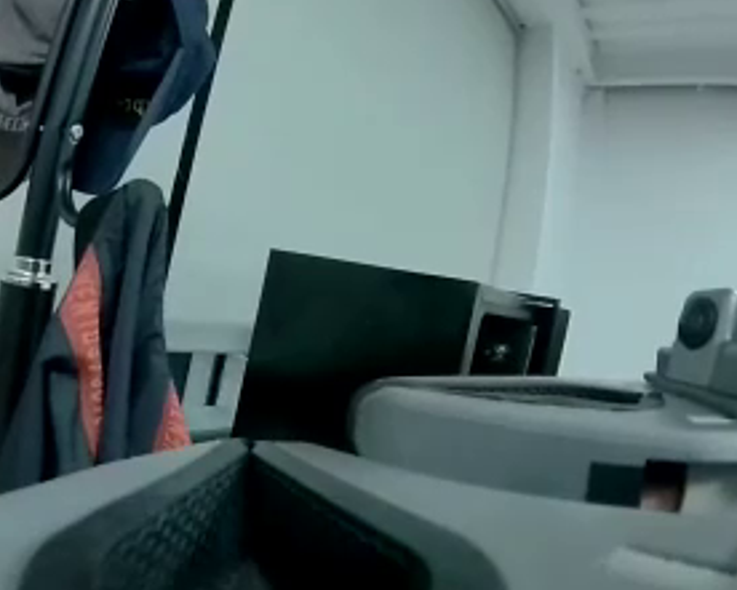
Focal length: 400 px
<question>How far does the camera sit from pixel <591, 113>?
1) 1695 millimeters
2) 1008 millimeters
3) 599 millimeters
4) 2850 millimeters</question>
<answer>4)</answer>
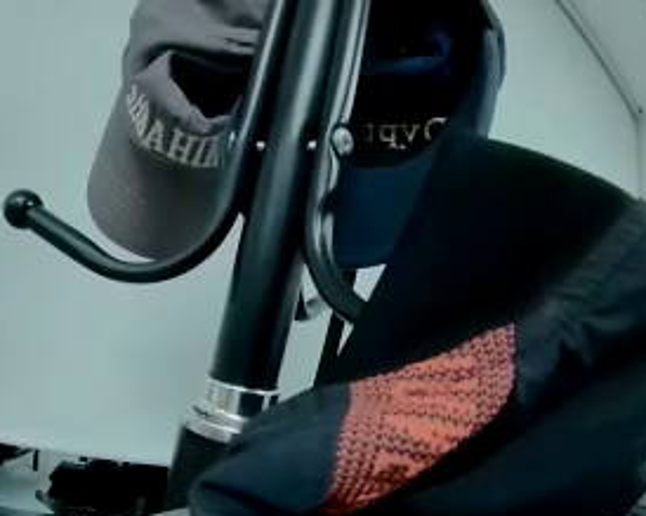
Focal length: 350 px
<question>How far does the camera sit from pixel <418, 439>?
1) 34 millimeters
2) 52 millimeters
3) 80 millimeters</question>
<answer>3)</answer>
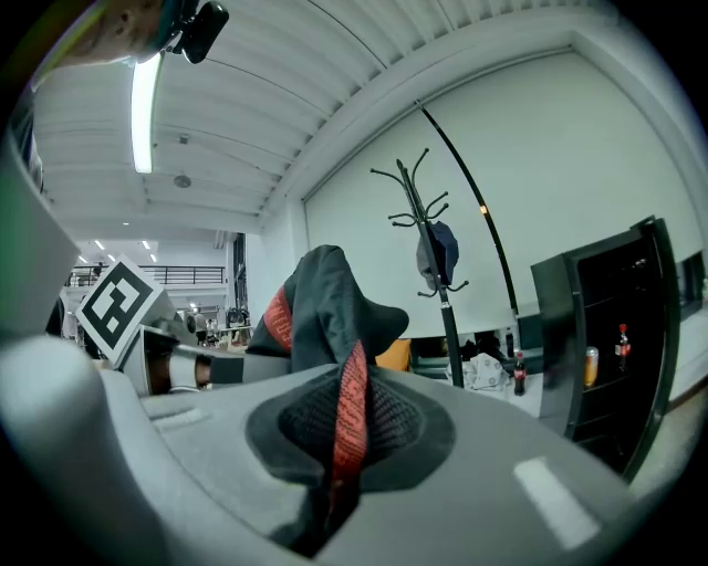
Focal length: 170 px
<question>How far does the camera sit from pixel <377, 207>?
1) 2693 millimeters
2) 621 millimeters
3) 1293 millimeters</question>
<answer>3)</answer>
